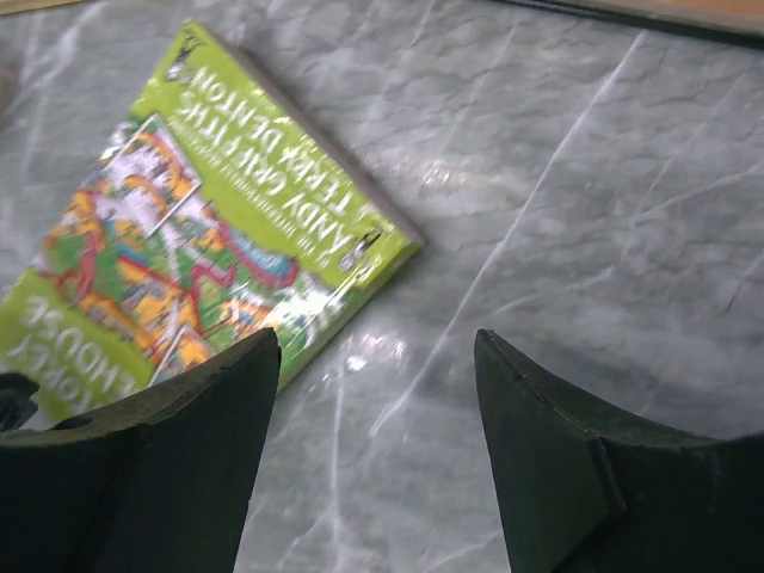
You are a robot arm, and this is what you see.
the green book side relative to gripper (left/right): Left
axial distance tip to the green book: 61 millimeters
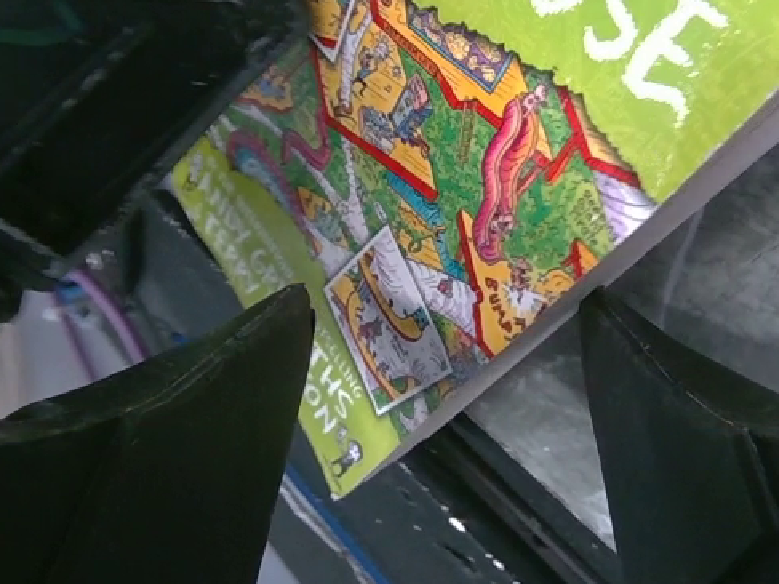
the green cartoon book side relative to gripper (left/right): Right
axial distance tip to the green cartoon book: 11 millimeters
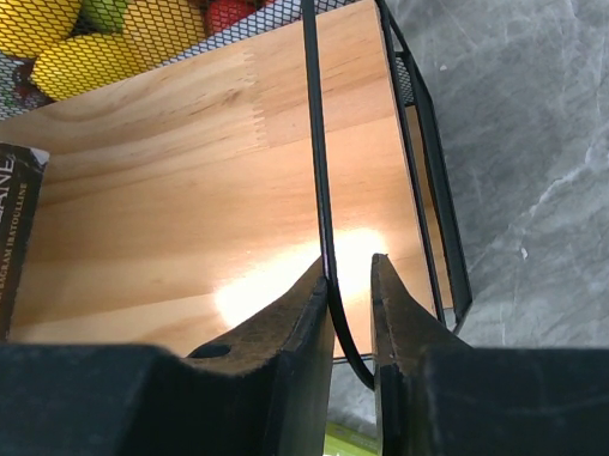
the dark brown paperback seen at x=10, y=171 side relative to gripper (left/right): Left
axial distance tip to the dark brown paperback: 78 millimeters
